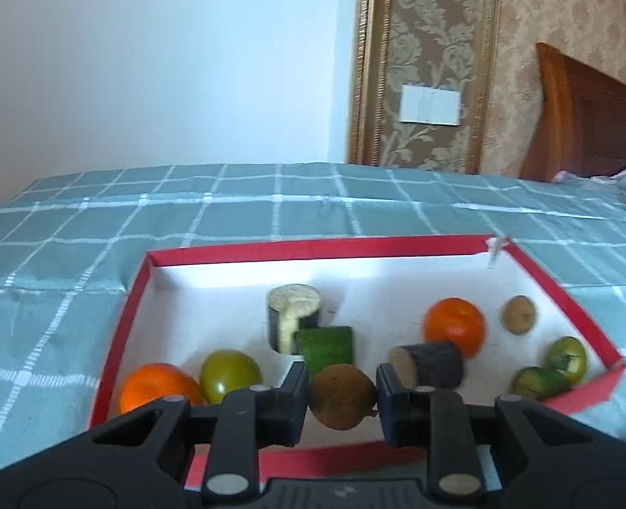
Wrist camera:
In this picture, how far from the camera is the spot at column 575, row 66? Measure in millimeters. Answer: It's roughly 968 millimeters from the lens.
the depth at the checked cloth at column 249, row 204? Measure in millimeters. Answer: Close to 483 millimeters.
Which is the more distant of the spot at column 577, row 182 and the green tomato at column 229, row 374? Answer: It would be the spot at column 577, row 182.
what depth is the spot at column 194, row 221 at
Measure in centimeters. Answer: Approximately 43.5 centimeters.
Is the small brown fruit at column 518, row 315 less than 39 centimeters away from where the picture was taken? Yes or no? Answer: Yes.
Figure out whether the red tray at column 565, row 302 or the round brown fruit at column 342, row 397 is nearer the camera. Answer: Should be the round brown fruit.
